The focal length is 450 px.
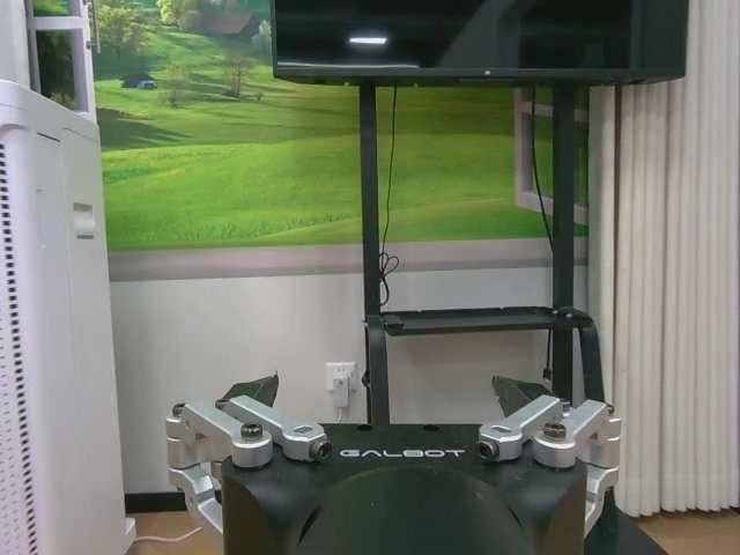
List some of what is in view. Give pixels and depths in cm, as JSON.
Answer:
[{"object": "black stand", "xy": [370, 265], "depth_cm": 116.7}, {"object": "screen", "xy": [474, 34], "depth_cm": 102.4}]

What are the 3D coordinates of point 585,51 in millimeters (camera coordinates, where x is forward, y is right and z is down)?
(1045, 516, -539)

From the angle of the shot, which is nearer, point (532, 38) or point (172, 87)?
point (532, 38)

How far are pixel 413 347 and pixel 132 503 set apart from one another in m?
0.954

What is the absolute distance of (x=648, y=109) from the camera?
1.154m

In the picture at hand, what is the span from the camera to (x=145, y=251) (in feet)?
4.200

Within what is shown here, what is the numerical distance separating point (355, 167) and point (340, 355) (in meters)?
0.545

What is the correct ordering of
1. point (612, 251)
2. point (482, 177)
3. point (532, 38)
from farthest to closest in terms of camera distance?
point (482, 177), point (612, 251), point (532, 38)

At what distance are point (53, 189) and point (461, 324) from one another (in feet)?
2.878

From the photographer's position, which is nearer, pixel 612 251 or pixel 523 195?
pixel 612 251

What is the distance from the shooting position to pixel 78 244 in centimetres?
91.6

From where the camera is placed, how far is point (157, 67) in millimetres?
1237

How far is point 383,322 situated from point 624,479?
76.5cm

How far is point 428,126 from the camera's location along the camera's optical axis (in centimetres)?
127.7

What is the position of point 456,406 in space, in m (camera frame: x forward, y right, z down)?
(1.358, 0.276, 0.372)

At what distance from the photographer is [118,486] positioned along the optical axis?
105.4 centimetres

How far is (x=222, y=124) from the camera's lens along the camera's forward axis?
1.257 m

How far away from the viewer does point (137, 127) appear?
1249 millimetres
